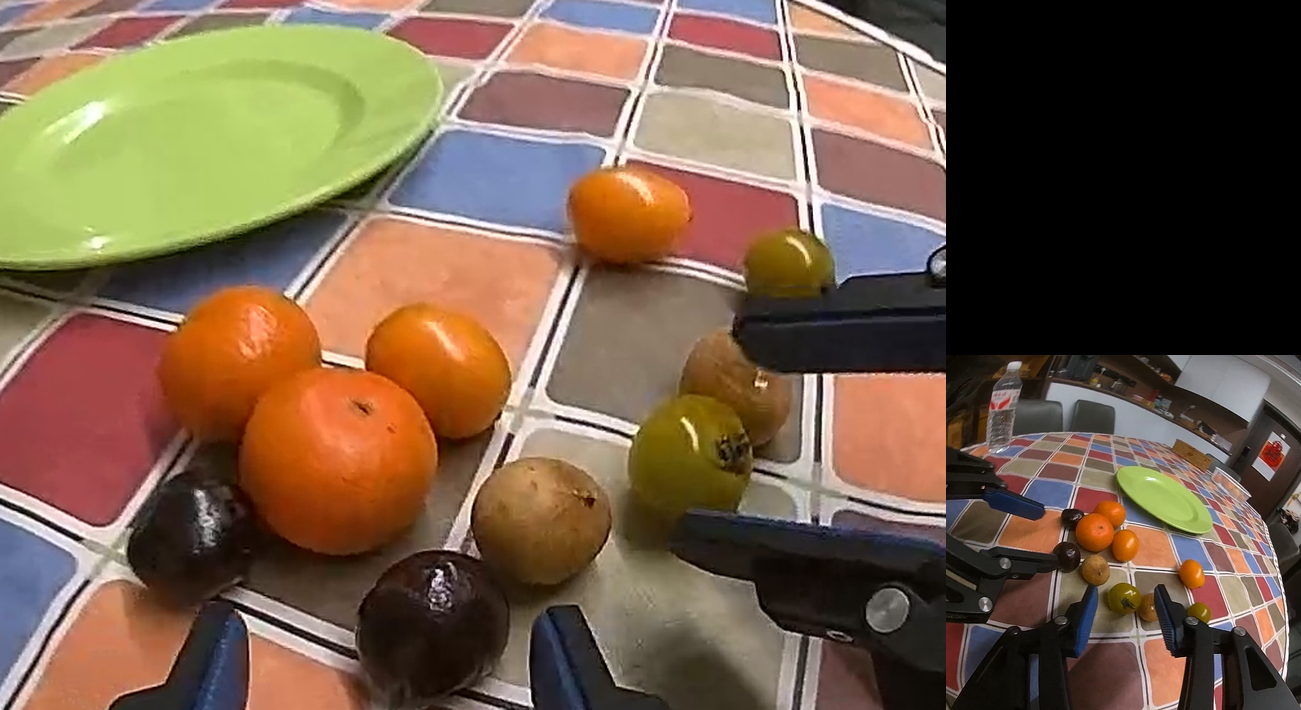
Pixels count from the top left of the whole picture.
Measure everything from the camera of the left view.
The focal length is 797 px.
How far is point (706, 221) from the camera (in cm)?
25.3
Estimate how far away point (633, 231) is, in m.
0.221
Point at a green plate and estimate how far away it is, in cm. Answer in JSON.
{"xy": [190, 140], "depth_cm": 32.0}
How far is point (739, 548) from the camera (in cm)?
12.1
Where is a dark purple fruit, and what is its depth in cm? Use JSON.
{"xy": [435, 623], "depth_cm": 13.9}
